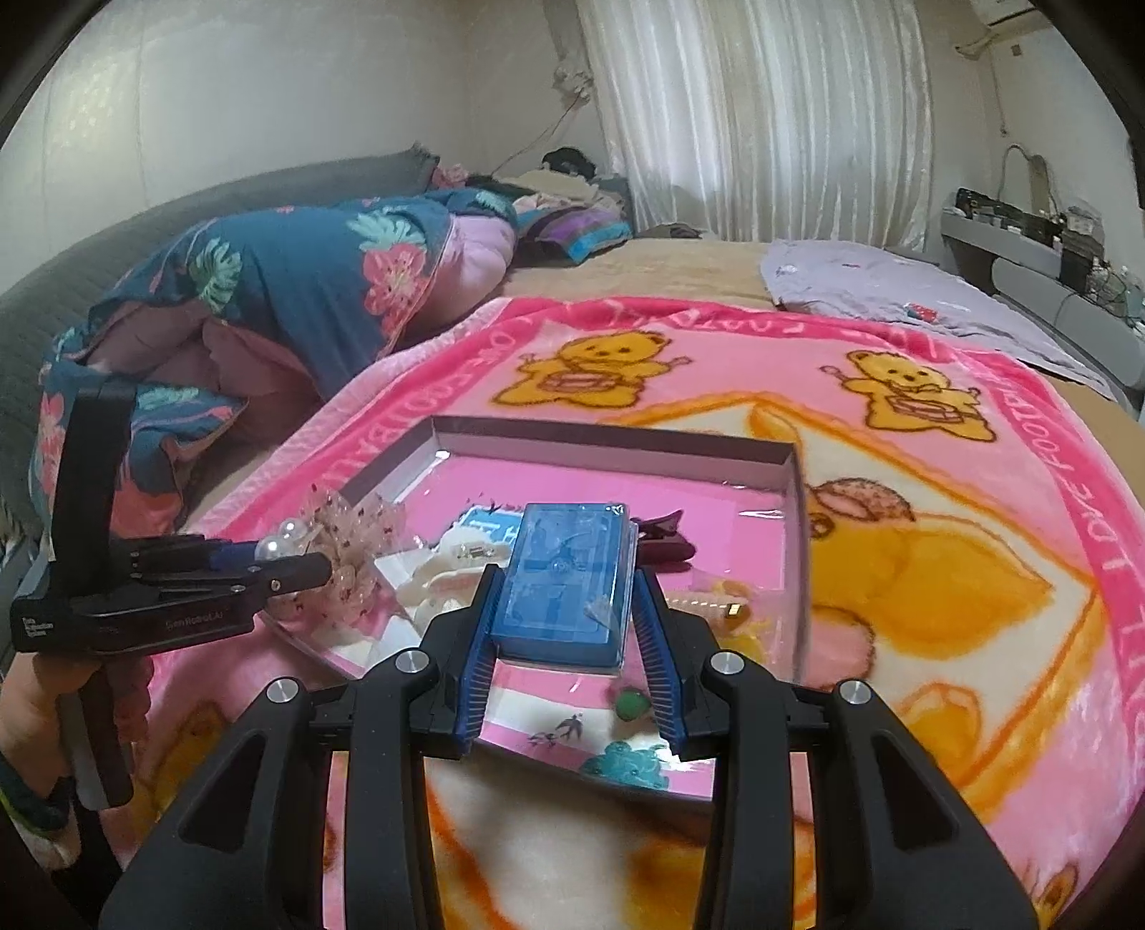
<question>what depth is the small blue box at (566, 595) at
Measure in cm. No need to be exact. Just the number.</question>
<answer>10</answer>
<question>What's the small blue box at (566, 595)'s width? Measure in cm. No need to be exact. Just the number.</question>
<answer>3</answer>
